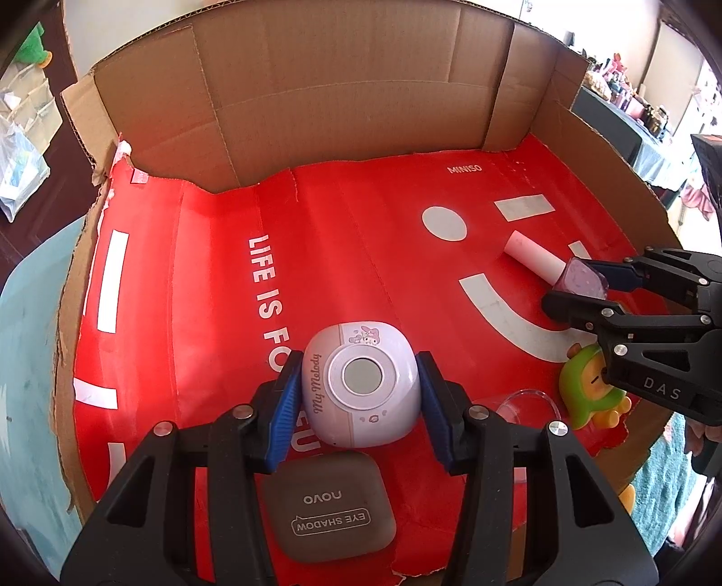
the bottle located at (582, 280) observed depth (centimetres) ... 13.2
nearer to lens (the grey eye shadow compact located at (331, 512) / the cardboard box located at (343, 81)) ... grey eye shadow compact
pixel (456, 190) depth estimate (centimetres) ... 19.3
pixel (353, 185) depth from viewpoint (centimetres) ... 18.3
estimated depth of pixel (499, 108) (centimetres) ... 18.1
